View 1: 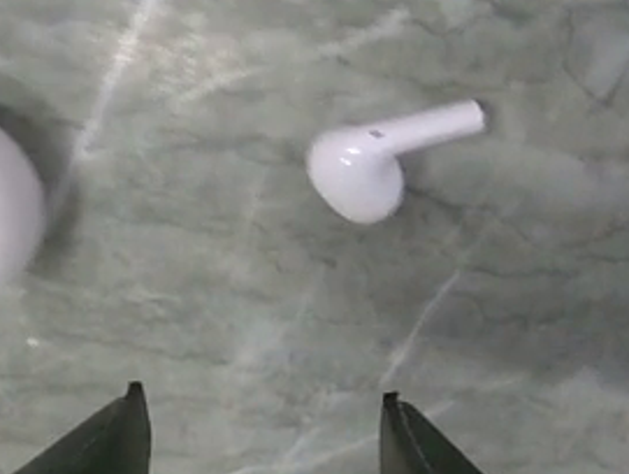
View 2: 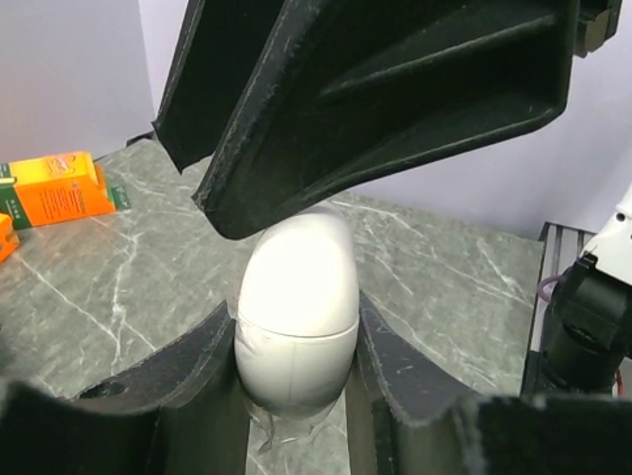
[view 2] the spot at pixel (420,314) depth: 591 millimeters
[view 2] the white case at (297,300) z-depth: 95 millimeters
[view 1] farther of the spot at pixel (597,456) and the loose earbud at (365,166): the spot at pixel (597,456)
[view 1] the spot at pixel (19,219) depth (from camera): 170 millimeters
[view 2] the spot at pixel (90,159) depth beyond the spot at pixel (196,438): 654 millimeters
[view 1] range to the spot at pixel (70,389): 205 millimeters
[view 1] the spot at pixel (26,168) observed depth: 174 millimeters
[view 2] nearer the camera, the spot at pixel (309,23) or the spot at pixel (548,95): the spot at pixel (309,23)
